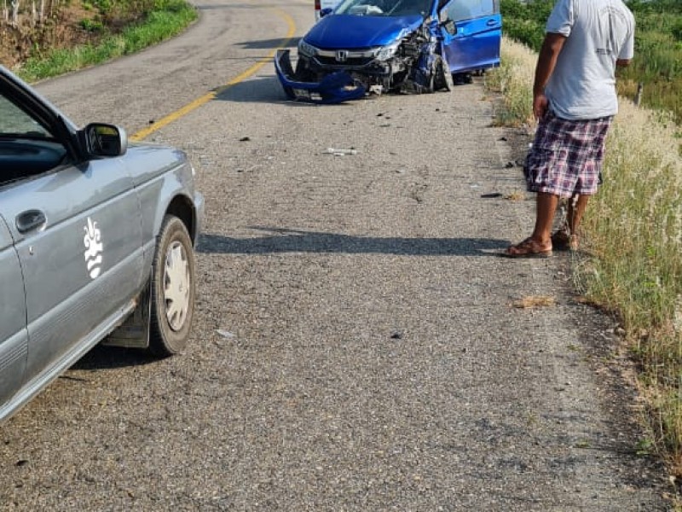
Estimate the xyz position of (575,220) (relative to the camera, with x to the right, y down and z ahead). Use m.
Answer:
(1.63, -0.25, 7.41)

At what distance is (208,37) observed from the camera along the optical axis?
95.5 ft

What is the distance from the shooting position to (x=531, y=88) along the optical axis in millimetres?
15086

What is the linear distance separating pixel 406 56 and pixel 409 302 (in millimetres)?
9534

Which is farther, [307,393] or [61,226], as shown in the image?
[307,393]

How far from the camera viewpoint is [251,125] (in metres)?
13.1

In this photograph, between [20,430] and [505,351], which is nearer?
[20,430]

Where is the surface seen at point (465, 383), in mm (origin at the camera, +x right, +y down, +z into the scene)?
(583, 599, 4992)

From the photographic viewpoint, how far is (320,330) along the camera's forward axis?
5.72 m

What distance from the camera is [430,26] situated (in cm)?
1535

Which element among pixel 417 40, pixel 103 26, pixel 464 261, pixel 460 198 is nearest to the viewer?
pixel 464 261

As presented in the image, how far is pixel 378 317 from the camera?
595 centimetres

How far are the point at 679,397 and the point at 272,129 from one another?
29.5ft

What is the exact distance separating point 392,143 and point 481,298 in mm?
5714

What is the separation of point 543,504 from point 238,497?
1.12m

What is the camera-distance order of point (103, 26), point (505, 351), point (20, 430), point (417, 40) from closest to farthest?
1. point (20, 430)
2. point (505, 351)
3. point (417, 40)
4. point (103, 26)

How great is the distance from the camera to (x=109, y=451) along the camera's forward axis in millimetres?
4281

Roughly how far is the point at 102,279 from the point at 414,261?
3174 mm

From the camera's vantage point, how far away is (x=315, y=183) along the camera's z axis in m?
9.62

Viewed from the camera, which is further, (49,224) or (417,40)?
(417,40)

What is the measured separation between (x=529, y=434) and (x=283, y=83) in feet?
36.5

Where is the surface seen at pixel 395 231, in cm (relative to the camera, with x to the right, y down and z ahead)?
(40, -18, 789)

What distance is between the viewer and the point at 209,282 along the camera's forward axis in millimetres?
6602
